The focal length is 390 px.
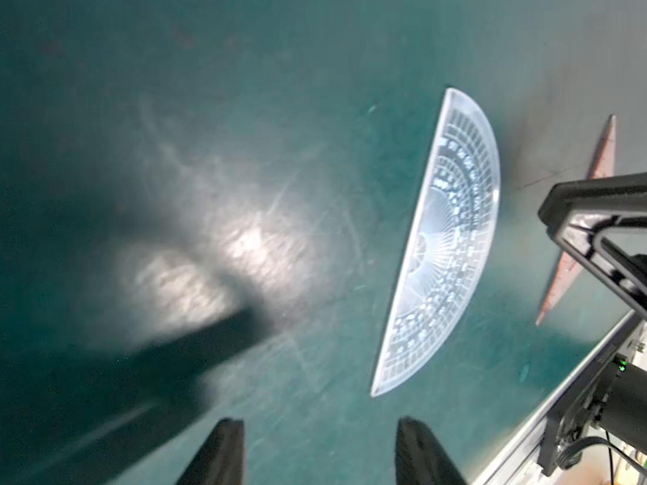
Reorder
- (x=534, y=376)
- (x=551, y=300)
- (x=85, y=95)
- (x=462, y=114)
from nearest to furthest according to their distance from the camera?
(x=85, y=95) < (x=462, y=114) < (x=551, y=300) < (x=534, y=376)

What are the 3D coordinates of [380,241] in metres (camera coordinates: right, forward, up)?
(0.018, 0.126, 0.001)

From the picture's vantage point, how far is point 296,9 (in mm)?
84

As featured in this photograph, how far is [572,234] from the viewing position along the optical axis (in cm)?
15.2

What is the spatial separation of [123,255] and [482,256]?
0.14 m

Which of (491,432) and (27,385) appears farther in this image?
(491,432)

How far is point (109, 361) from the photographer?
84mm

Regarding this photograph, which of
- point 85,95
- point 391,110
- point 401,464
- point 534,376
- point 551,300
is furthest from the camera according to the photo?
point 534,376

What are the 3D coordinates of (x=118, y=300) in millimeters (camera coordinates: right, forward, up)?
(-42, 81, -11)

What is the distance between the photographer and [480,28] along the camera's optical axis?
0.407 feet

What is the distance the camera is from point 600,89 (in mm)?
197

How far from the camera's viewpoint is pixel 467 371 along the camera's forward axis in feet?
0.65

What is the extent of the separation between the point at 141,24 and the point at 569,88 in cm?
18.1

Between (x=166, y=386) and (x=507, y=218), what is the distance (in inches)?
5.91

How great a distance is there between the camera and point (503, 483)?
0.29m

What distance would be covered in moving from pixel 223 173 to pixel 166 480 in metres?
0.07

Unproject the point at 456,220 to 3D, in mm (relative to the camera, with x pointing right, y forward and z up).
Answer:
(51, 150, 8)

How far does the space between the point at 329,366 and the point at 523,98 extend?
122mm

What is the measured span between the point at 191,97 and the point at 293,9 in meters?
0.03

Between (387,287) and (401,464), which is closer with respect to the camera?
(401,464)

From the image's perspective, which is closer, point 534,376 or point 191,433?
point 191,433

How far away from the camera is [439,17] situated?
0.11 metres

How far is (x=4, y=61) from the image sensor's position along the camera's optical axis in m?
0.06
